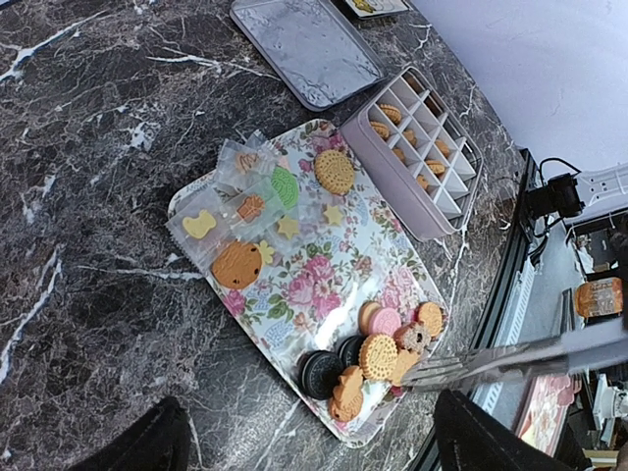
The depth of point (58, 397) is 7.3 in.
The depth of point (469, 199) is 15.9 in.
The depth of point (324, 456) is 11.1 in.
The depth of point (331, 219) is 13.5 in.
